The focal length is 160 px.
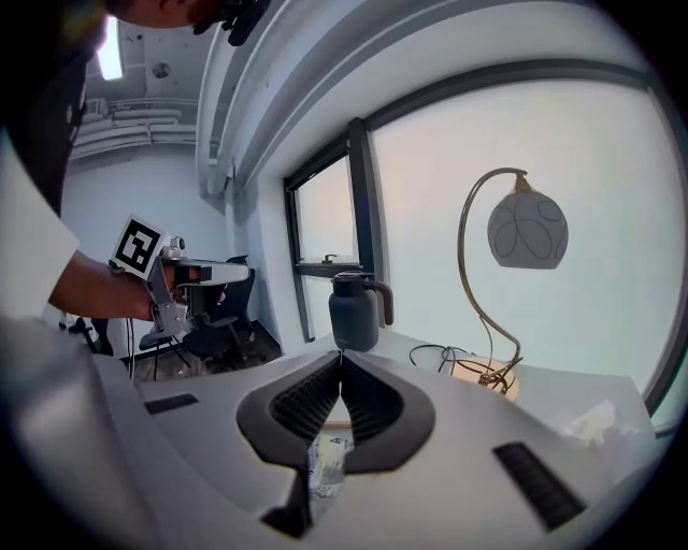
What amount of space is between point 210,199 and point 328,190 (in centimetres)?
180.3

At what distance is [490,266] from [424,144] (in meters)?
0.598

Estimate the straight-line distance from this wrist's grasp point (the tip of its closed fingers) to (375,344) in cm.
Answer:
37.8

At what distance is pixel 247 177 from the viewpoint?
147.9 cm

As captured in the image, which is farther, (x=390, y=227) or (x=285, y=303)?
(x=285, y=303)

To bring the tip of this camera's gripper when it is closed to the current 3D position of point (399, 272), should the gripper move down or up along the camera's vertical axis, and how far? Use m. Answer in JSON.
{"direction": "up", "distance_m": 0.062}

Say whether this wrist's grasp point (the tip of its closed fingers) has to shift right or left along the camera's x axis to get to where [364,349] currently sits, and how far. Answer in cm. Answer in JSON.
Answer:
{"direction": "right", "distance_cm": 6.3}

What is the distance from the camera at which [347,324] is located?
404mm

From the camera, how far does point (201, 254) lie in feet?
5.489

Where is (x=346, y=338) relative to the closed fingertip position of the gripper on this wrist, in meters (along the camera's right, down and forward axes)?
(0.013, 0.118, 0.306)

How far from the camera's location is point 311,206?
124.3 centimetres

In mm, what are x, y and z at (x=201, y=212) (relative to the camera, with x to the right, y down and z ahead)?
(-1828, -796, 1615)

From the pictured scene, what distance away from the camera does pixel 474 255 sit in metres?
0.544

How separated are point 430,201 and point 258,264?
156.4 cm

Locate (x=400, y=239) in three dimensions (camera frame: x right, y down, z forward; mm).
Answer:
(280, -175, 778)

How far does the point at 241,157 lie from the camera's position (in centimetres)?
115.6

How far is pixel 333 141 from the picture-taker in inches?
34.85

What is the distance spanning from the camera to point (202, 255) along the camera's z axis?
1684 millimetres

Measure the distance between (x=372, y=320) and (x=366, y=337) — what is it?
0.050m

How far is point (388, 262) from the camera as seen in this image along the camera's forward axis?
0.857 meters

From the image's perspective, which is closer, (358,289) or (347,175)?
(358,289)

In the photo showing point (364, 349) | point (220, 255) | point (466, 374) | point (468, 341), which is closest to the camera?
point (466, 374)

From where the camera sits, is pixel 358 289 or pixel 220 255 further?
pixel 220 255

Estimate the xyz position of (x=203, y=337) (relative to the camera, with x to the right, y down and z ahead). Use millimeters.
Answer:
(-1187, 539, 1070)

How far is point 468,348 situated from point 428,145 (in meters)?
0.936

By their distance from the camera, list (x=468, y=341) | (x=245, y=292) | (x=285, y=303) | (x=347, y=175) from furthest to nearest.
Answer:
(x=285, y=303)
(x=245, y=292)
(x=347, y=175)
(x=468, y=341)

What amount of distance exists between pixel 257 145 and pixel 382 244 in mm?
1332
